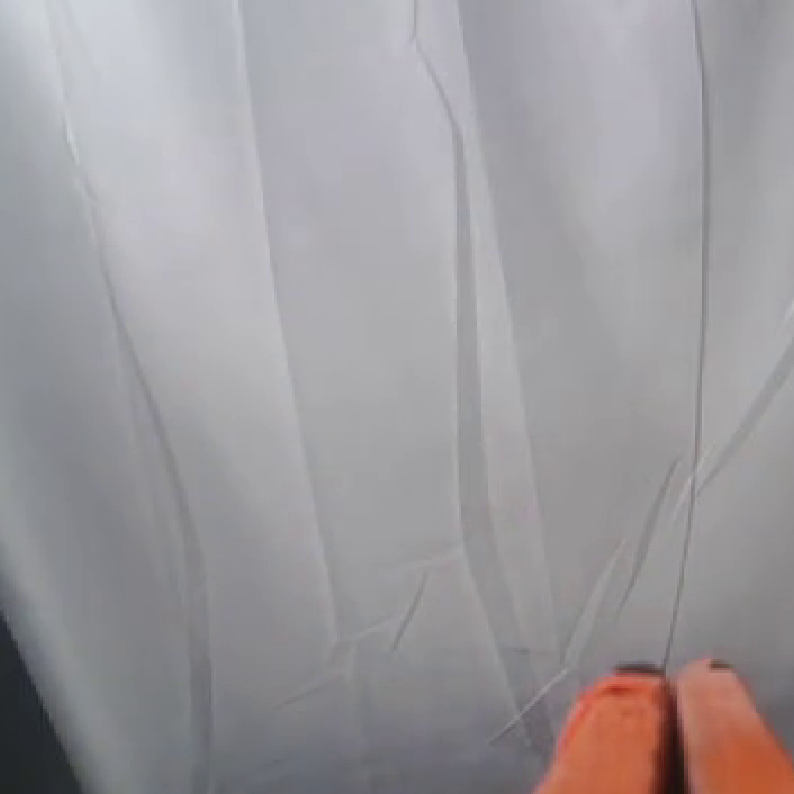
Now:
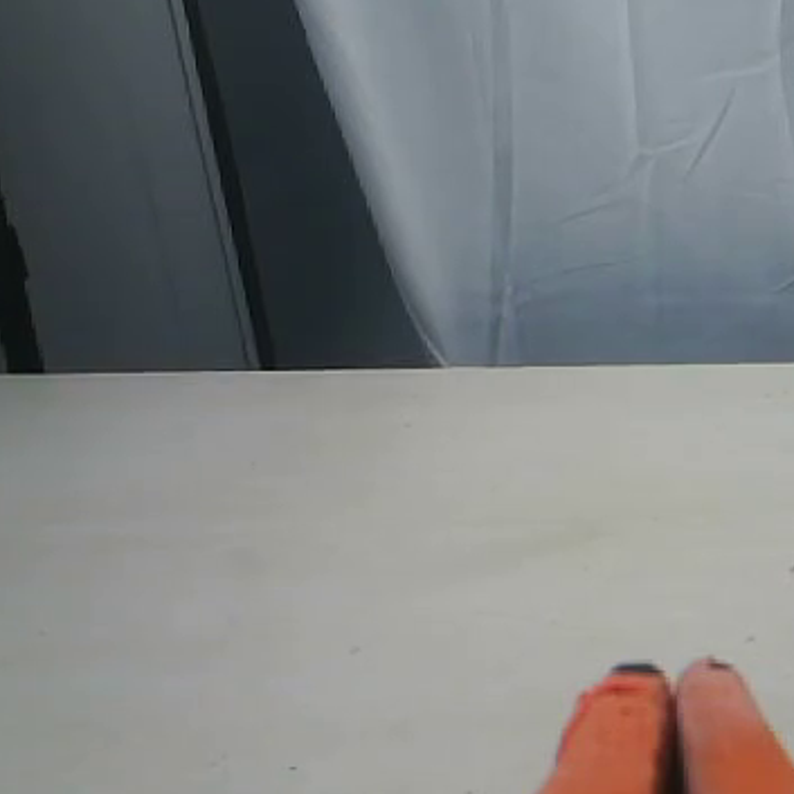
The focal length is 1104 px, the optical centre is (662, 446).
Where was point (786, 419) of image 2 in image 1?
out of view
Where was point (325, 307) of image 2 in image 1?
out of view
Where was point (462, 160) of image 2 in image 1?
[157, 676]
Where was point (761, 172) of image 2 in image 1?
[459, 642]
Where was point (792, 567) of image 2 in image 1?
out of view
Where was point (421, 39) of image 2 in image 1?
[111, 572]
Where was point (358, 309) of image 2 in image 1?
out of view
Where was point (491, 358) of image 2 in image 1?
out of view
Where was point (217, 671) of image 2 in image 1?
out of view
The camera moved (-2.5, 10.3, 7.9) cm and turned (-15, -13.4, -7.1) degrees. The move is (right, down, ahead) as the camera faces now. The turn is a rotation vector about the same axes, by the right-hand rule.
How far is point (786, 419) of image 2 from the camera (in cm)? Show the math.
Match in image 1: out of view, so can't triangulate
Depth by eye ≈ 62.4 cm
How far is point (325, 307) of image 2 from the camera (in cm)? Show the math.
Match in image 1: out of view, so can't triangulate
Depth by eye ≈ 103.1 cm
